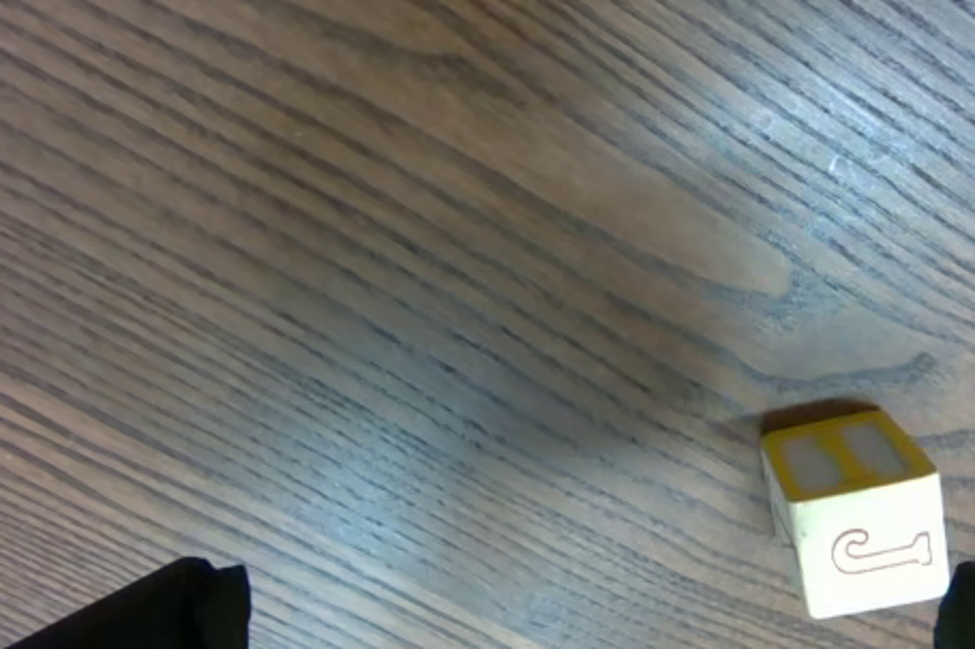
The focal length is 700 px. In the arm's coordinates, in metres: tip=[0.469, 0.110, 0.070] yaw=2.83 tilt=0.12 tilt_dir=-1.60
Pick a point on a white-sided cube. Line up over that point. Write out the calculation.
White-sided cube: pixel (856, 495)
Where the gripper would land: (573, 392)
Error right in the image ≈ 0.057 m
Error up in the image ≈ -0.007 m
Image right, in the arm's axes = (cos(yaw), sin(yaw)) = (cos(2.83), sin(2.83)) = (-0.952, 0.307)
Image up, in the arm's axes = (-sin(yaw), cos(yaw)) = (-0.307, -0.952)
Move = error right × image right + error up × image up = 0.057 × (-0.952, 0.307) + (-0.007) × (-0.307, -0.952) = (-0.052, 0.024) m
Goal = tip + move = (0.469, 0.110) + (-0.052, 0.024) = (0.417, 0.134) m
Distance to move = √((-0.052)² + 0.024²) = 0.057 m
Lined up before moving (within 0.02 m)? 0.057 ≥ 0.02, so no
